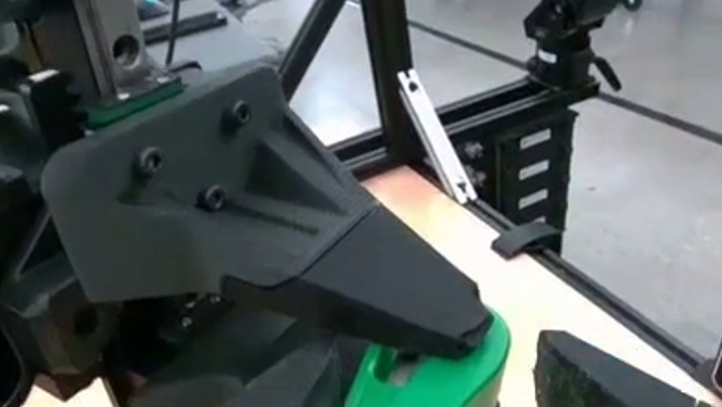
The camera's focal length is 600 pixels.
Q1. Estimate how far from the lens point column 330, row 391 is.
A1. ~3.5 in

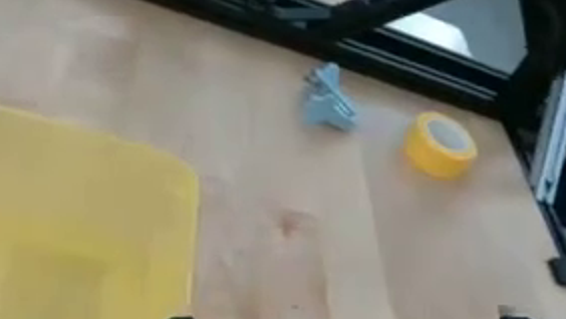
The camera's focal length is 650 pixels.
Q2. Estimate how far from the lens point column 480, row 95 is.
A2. ~26.0 in

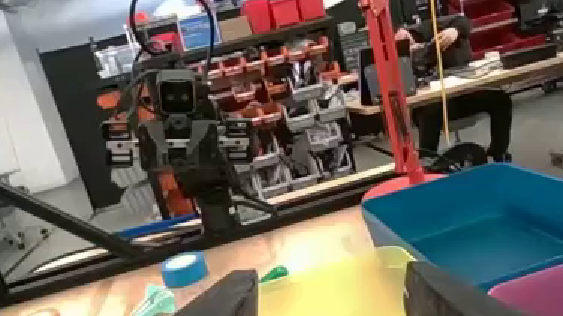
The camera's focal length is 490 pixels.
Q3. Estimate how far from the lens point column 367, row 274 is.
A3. ~16.8 in

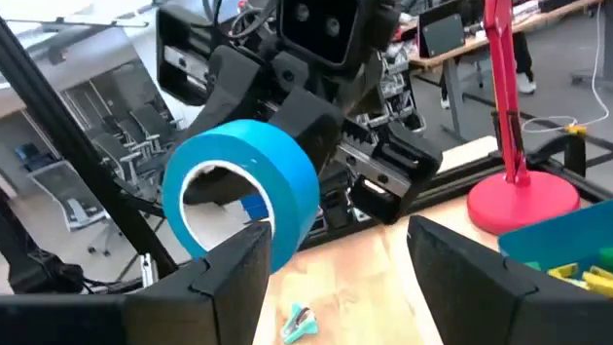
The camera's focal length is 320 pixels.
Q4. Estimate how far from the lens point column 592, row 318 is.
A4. ~1.7 in

